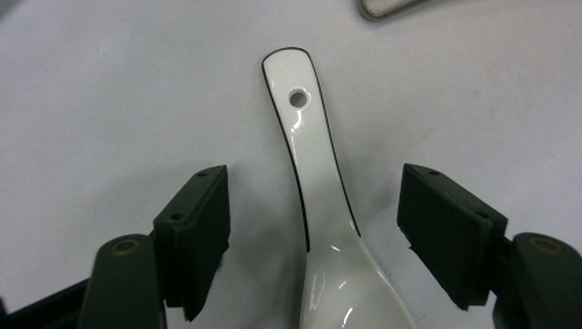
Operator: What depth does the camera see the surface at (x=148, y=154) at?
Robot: 105 mm.
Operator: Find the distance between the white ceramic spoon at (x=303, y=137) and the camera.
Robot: 100 mm.
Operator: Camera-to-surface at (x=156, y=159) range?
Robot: 106 mm.
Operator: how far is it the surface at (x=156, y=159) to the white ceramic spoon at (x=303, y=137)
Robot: 52 mm.
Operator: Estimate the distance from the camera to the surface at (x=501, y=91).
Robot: 117 mm.
